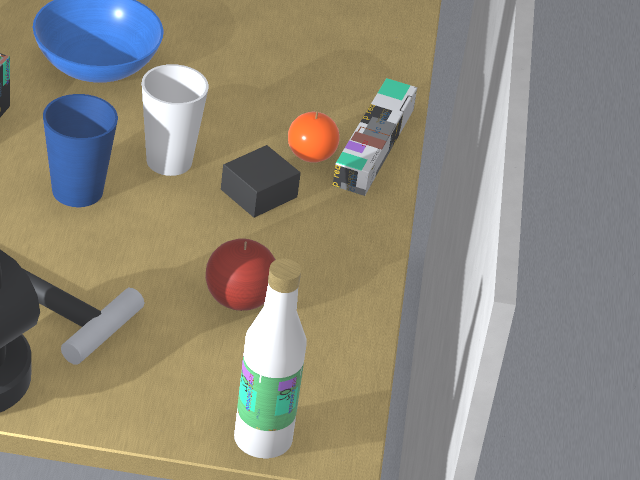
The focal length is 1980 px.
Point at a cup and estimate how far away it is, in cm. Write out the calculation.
Position in the image: (172, 116)
Edge pixels: (175, 65), (175, 174)
Span in pixels = 174 - 65 = 109 px
Real span ~ 12.7 cm
Depth = focal length * real span / span in pixels = 1980 * 12.7 / 109 = 230.7 cm
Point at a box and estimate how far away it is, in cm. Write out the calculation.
Position in the image: (374, 137)
Edge pixels: (358, 127), (392, 146)
Span in pixels = sqrt((392 - 358)**2 + (146 - 127)**2) = 39 px
Real span ~ 4.7 cm
Depth = focal length * real span / span in pixels = 1980 * 4.7 / 39 = 238.6 cm
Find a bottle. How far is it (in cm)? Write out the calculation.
Position in the image: (272, 368)
Edge pixels: (243, 354), (303, 362)
Span in pixels = sqrt((303 - 243)**2 + (362 - 354)**2) = 61 px
Real span ~ 5.8 cm
Depth = focal length * real span / span in pixels = 1980 * 5.8 / 61 = 188.3 cm
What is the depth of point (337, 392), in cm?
207.8
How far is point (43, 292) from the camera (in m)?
2.111
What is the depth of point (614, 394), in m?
3.446
